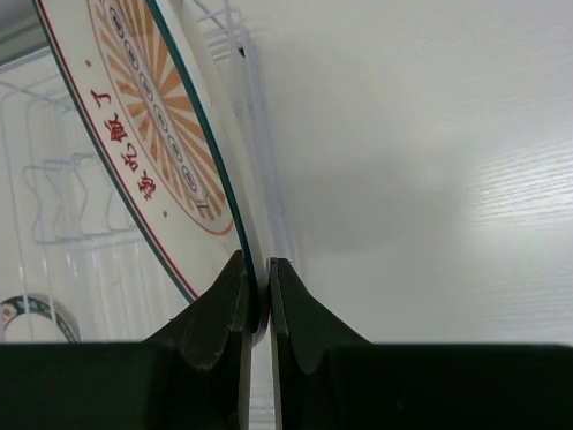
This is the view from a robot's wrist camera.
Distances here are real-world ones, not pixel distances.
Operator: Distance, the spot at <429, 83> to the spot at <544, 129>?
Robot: Approximately 3.9 inches.
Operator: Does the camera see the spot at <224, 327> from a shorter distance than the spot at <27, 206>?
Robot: Yep.
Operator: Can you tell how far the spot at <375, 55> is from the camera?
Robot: Approximately 16.2 inches.
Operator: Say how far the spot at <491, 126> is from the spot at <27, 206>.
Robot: Approximately 21.3 inches.
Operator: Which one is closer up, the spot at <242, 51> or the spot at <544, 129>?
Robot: The spot at <544, 129>.
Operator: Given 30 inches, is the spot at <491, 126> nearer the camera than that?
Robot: Yep.
